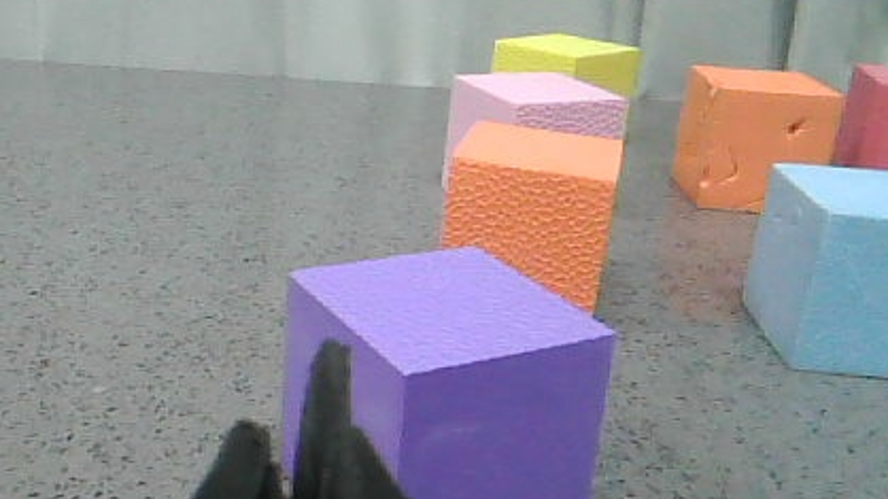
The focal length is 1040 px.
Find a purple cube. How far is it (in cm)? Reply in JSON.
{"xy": [459, 396], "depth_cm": 23.2}
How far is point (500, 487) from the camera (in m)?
0.248
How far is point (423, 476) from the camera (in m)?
0.235
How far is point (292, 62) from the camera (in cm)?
77.2
